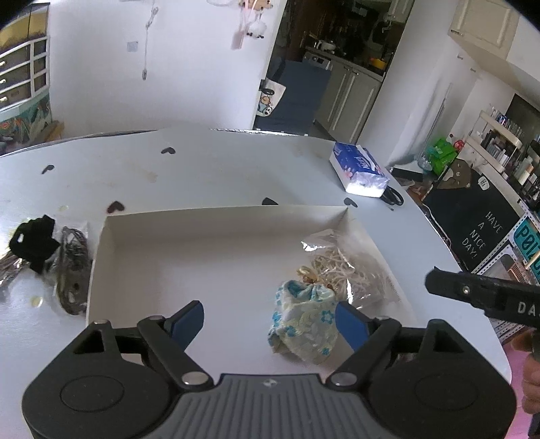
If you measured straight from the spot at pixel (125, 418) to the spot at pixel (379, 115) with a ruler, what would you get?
216.9 centimeters
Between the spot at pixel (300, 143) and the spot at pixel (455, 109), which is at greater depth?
The spot at pixel (455, 109)
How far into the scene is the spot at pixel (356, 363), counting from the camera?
6.7 centimeters
